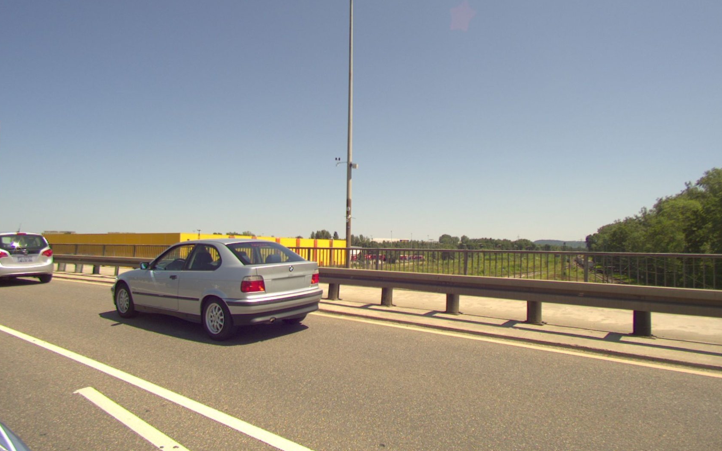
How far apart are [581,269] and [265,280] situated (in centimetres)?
650

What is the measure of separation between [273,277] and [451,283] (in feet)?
10.4

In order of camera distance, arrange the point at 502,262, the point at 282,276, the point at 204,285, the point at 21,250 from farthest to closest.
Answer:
the point at 21,250 → the point at 502,262 → the point at 204,285 → the point at 282,276

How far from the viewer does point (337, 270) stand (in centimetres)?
590

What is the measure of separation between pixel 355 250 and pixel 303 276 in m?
6.48

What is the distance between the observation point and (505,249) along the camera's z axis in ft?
30.7

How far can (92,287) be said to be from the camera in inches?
472

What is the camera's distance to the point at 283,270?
17.0 feet

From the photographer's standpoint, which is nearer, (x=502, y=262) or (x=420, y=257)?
(x=502, y=262)

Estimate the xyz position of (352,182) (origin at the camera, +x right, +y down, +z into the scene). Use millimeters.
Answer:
(-257, -1246, 12683)

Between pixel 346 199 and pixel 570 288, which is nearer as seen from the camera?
pixel 570 288

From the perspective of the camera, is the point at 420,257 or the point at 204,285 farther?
the point at 420,257

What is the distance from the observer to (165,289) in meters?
6.36

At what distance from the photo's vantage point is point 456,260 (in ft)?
33.6

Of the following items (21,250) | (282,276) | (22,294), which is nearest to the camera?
(282,276)

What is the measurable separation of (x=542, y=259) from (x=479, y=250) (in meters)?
1.29

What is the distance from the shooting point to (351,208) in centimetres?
1242

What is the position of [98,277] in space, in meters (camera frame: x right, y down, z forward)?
(-8.80, 1.70, 13.94)

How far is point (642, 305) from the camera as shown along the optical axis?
5401 millimetres

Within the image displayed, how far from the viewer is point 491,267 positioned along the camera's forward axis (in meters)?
9.57

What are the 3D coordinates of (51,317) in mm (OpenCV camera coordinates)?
(-5531, 1608, 7404)

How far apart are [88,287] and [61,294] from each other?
1.61 meters

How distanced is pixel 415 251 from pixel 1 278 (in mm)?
11221
